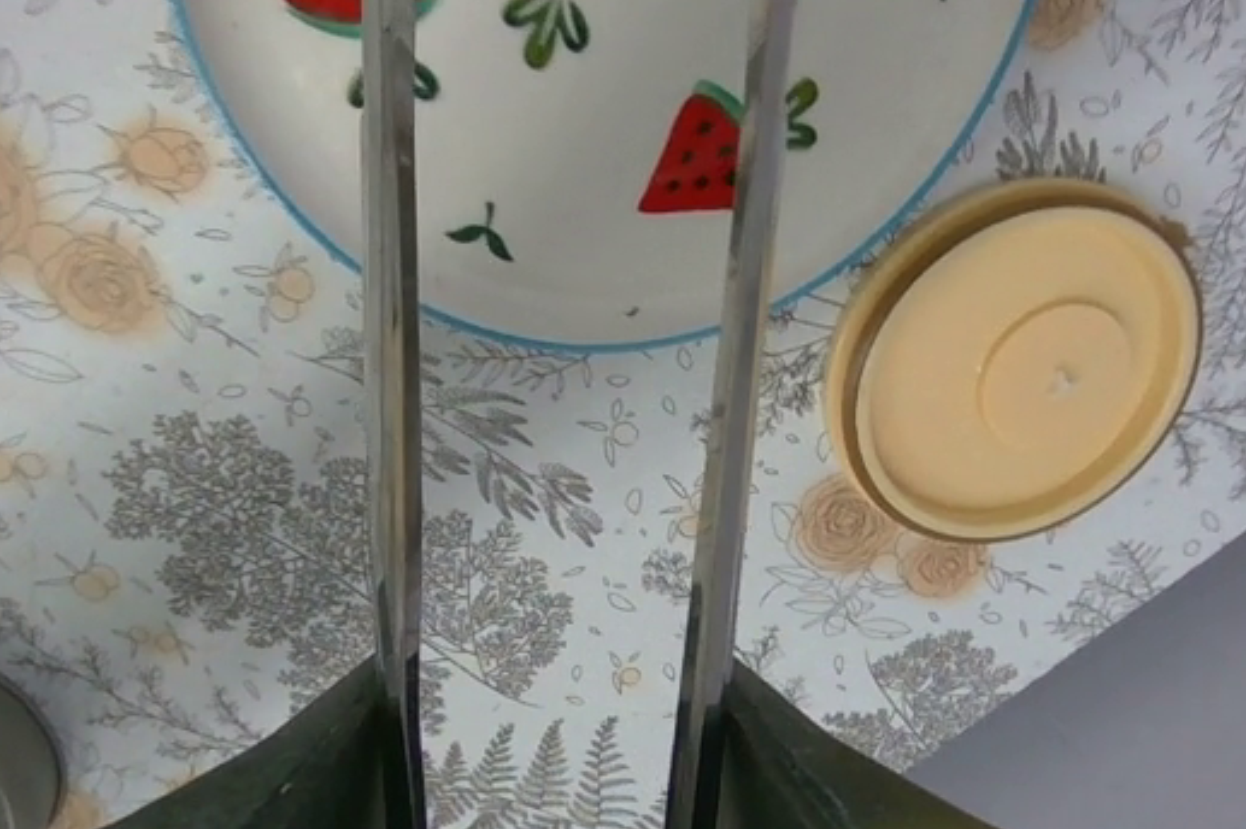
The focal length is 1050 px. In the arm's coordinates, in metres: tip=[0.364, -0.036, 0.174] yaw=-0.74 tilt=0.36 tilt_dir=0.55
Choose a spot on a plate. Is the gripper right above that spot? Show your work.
Plate: pixel (579, 44)
Going straight down, the gripper lands at: (495, 330)
Gap right in the picture ≈ 0.024 m
Gap up in the picture ≈ 0.068 m
Picture right, in the arm's axes = (cos(yaw), sin(yaw)) = (cos(-0.74), sin(-0.74)) = (0.738, -0.674)
Picture up, in the arm's axes = (-sin(yaw), cos(yaw)) = (0.674, 0.738)
Move = gap right × picture right + gap up × picture up = 0.024 × (0.738, -0.674) + 0.068 × (0.674, 0.738) = (0.064, 0.034) m
New position = tip + move = (0.364, -0.036) + (0.064, 0.034) = (0.428, -0.002) m
Length of the move = √(0.064² + 0.034²) = 0.072 m
Lined up (within 0.02 m)? 0.072 ≥ 0.02, so no
